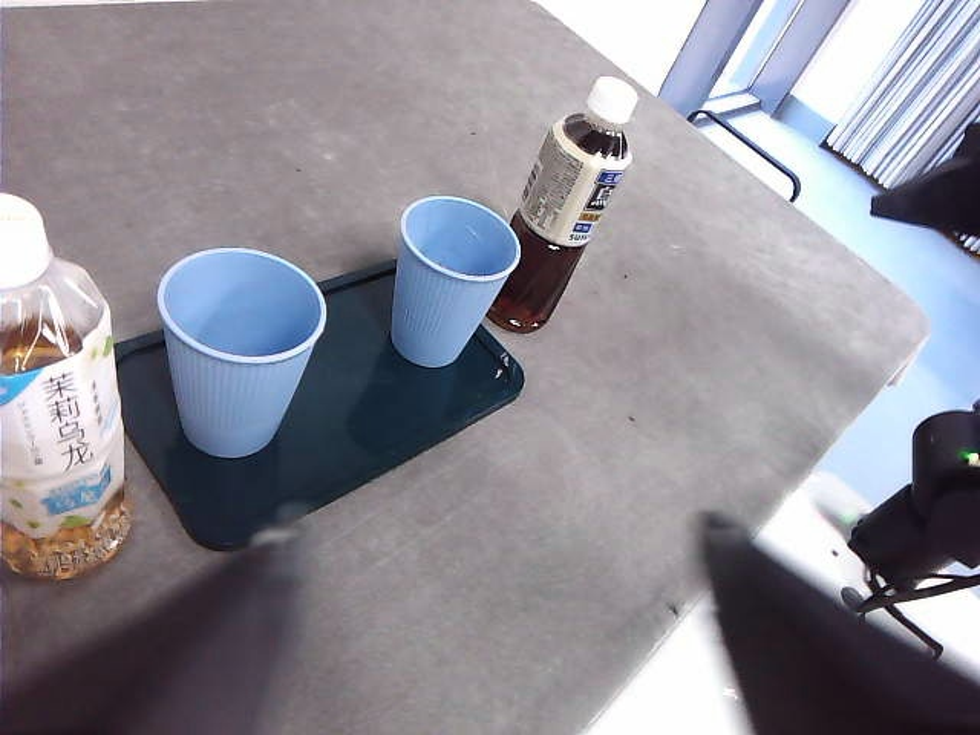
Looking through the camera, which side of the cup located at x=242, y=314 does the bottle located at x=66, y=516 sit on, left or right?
Left.
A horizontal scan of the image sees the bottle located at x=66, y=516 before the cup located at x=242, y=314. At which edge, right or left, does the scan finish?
Right.
